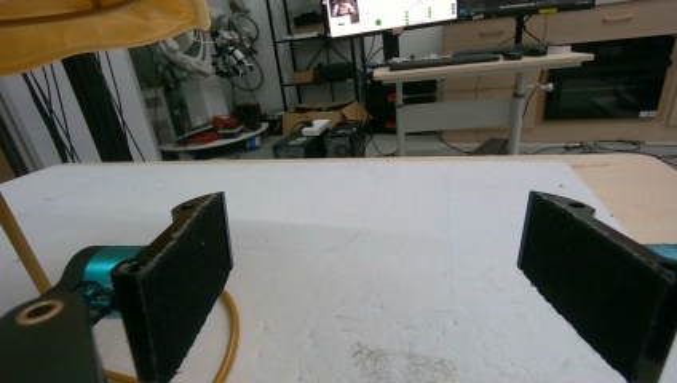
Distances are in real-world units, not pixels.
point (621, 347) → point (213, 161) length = 0.53 meters.
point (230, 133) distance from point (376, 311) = 2.90 meters.
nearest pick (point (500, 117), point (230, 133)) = Point (500, 117).
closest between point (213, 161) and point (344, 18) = Point (213, 161).
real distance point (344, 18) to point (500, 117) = 0.92 meters.
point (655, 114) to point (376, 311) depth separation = 1.84 meters.
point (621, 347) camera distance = 0.07 meters.
